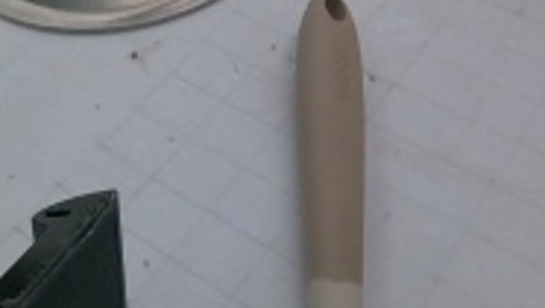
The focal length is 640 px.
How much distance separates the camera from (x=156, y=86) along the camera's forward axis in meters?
0.235

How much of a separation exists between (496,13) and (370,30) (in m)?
0.051

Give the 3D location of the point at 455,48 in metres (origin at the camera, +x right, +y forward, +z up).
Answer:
(0.069, 0.242, 0.039)

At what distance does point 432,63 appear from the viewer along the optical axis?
238 millimetres

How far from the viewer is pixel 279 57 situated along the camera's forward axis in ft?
0.793

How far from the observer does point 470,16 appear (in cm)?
25.1

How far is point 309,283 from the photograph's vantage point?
0.600ft

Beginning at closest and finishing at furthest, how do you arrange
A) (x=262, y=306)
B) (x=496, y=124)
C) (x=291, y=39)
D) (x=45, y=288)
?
(x=45, y=288) → (x=262, y=306) → (x=496, y=124) → (x=291, y=39)

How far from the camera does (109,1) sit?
0.258 meters

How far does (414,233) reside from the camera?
0.196 m

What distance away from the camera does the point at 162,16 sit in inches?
10.00

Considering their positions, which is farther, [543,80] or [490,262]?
[543,80]

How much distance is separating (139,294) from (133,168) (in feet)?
0.152

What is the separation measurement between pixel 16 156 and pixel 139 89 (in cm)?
4.9

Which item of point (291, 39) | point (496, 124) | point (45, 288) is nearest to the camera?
point (45, 288)

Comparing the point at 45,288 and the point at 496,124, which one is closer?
the point at 45,288

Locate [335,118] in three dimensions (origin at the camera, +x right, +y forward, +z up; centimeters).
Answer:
(2.0, 20.6, 1.1)

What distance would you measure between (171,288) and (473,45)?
144 millimetres

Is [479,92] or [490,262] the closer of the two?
[490,262]

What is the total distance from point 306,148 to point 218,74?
0.053m

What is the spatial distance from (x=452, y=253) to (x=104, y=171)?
116 mm

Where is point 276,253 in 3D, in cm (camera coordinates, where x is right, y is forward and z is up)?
(0.1, 19.3, -3.1)

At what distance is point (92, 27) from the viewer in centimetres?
25.1
